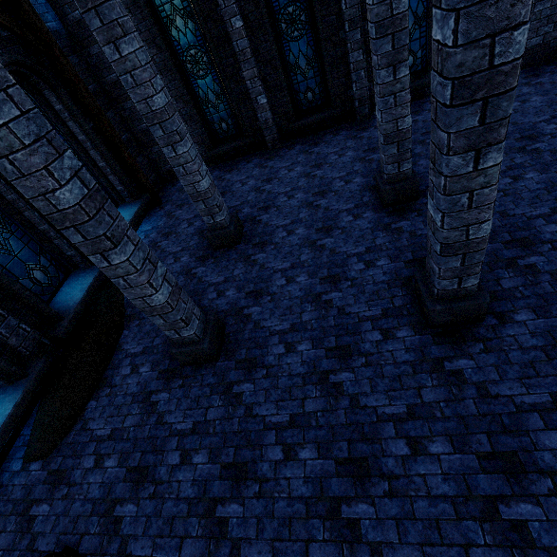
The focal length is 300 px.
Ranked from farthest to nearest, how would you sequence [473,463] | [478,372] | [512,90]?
[478,372] → [473,463] → [512,90]

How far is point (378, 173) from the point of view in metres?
6.54

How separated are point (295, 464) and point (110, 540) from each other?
2528mm

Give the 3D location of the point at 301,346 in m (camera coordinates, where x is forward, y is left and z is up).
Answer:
(4.84, -0.36, -1.08)

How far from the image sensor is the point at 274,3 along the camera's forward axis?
8104mm

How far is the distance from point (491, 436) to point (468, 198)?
2561 mm

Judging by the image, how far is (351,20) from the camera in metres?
7.95

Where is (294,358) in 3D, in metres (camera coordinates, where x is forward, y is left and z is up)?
(4.73, -0.25, -1.24)

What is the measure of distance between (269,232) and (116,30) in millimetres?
4380

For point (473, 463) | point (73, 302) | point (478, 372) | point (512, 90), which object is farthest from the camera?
point (73, 302)

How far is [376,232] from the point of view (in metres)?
6.06

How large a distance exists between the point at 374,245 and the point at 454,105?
3.57m

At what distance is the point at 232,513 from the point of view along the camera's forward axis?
360cm

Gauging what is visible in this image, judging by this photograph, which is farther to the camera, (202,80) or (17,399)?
(202,80)

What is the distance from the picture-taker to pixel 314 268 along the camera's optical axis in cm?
593

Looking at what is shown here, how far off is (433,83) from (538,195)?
4330 mm

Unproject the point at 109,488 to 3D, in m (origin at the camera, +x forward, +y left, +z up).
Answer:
(4.25, 2.38, -2.95)

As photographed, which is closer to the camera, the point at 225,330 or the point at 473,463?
the point at 473,463

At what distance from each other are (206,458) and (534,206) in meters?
6.62

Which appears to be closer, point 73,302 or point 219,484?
point 219,484

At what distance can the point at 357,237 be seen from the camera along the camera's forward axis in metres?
6.14

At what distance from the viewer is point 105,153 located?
335 inches

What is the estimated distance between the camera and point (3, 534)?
14.0 ft
